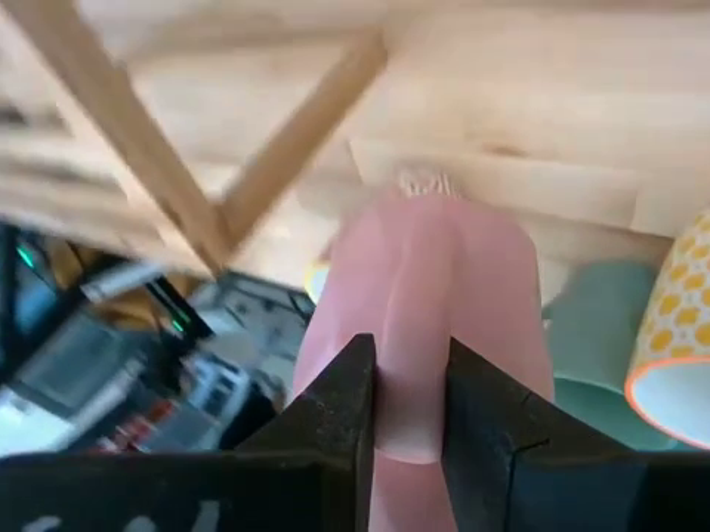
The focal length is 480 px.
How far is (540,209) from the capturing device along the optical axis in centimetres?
31.2

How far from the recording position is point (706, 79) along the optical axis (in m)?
0.210

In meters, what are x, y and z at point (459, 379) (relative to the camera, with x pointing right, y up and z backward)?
(0.018, -0.019, -0.081)

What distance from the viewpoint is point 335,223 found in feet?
1.458

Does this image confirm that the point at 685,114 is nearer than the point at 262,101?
Yes

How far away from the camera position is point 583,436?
0.201 feet

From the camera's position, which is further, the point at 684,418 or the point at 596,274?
the point at 596,274

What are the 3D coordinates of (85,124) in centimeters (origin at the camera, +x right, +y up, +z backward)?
(-8.7, 4.5, -15.4)

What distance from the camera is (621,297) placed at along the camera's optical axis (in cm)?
29.5

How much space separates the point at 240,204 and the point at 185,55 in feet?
0.749

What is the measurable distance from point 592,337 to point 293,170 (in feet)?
0.653

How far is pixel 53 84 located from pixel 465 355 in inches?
5.66

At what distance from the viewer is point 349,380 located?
0.080 m

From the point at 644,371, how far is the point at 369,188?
9.14 inches

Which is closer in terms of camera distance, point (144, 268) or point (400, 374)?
point (400, 374)

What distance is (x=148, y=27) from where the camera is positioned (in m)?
0.365

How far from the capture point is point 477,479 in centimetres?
7.2

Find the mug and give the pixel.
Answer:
(407, 319)
